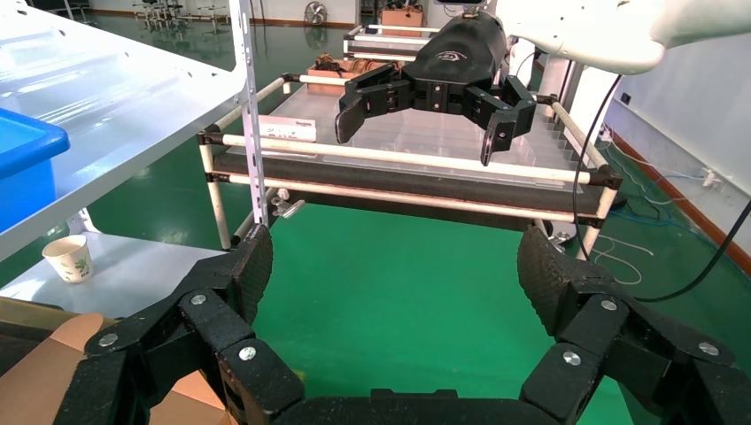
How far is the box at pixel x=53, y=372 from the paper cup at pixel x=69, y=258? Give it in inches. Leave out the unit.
17.6
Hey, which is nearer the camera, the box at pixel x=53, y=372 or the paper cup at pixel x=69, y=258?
box
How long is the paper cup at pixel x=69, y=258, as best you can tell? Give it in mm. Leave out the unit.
95
